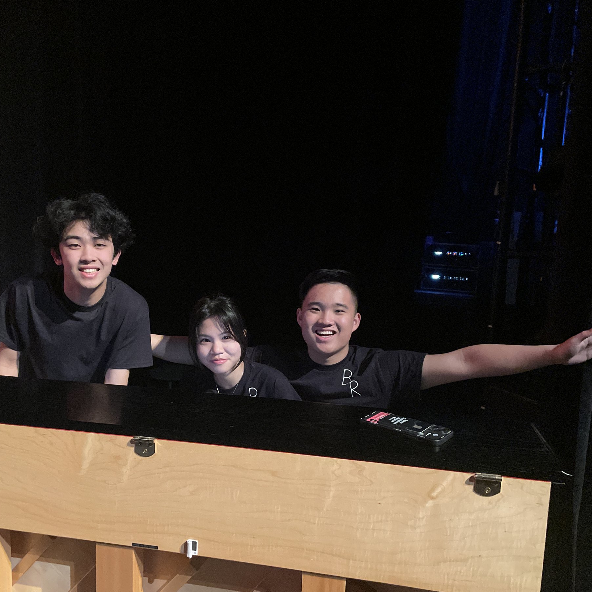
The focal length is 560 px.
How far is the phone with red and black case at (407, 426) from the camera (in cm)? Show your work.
Edge pixels: (365, 415), (449, 439)
Physical span ~ 17.3 cm
Span in pixels = sqrt((449 - 365)**2 + (439 - 415)**2) = 87 px
Depth = focal length * physical span / span in pixels = 560 * 17.3 / 87 = 111.4 cm
